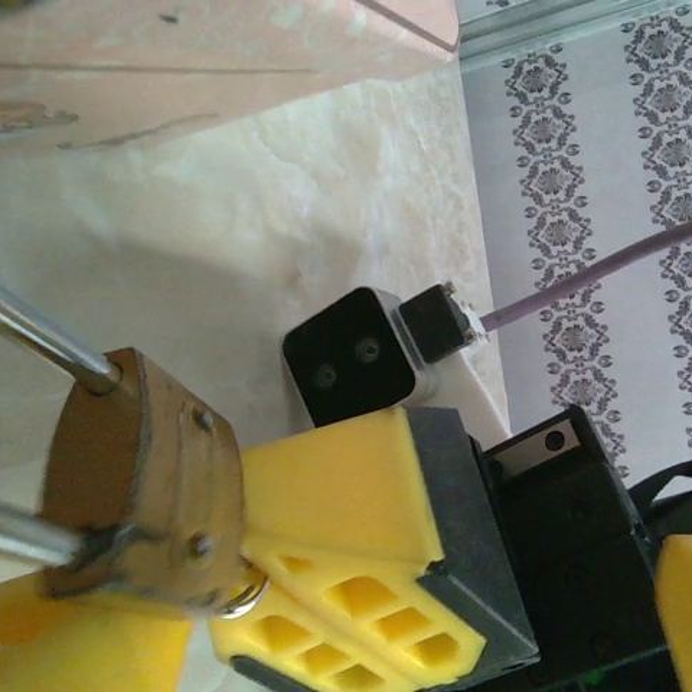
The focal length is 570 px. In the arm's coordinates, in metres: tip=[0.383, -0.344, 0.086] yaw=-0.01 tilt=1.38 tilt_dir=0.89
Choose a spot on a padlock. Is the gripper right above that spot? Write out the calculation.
Padlock: at (140, 483)
Going straight down, the gripper lands at: (411, 558)
Error right in the picture: about -0.042 m
Error up in the picture: about 0.006 m
Picture right, in the arm's axes = (cos(yaw), sin(yaw)) = (cos(-0.01), sin(-0.01)) = (1.000, -0.010)
Picture up, in the arm's axes = (-sin(yaw), cos(yaw)) = (0.010, 1.000)
Move = error right * picture right + error up * picture up = -0.042 * (1.000, -0.010) + 0.006 * (0.010, 1.000) = (-0.042, 0.006) m
New position = tip + move = (0.383, -0.344) + (-0.042, 0.006) = (0.341, -0.338) m
Length of the move = sqrt((-0.042)^2 + 0.006^2) = 0.042 m
Lined up (within 0.02 m)? 0.042 >= 0.02, so no
